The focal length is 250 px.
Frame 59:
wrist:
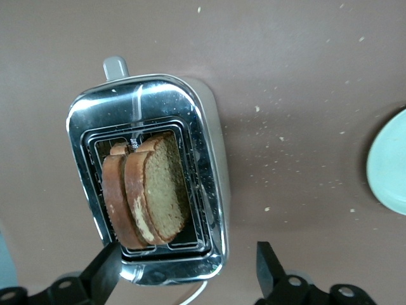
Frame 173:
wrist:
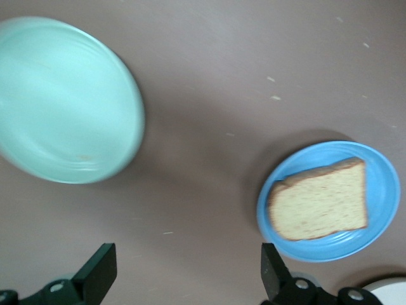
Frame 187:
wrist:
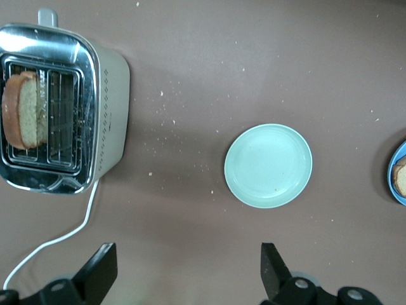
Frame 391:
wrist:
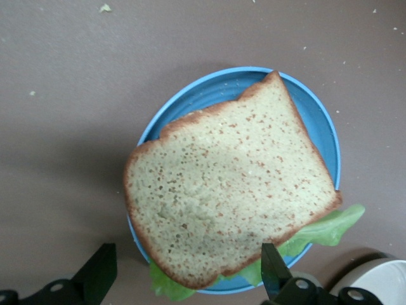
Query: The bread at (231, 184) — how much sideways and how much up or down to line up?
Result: Go 1.2 inches to the right and 1.5 inches up.
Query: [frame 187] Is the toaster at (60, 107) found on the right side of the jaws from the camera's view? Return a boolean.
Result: False
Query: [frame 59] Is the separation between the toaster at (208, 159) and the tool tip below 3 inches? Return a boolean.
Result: False
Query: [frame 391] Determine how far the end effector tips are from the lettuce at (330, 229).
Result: Roughly 4.7 inches.
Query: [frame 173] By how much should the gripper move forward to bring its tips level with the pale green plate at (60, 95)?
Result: That'd be 5.7 inches.
